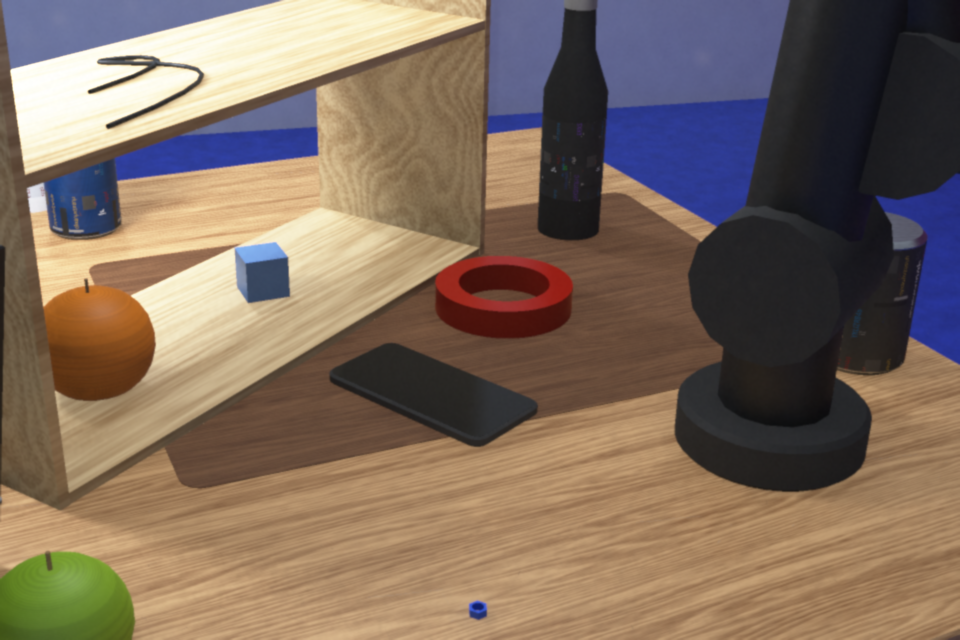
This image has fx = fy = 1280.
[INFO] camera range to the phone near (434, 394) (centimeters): 91.9
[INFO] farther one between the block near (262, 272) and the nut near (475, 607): block
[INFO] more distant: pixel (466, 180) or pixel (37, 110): pixel (466, 180)
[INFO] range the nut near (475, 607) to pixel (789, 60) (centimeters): 36.4
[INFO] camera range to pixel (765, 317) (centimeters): 79.2
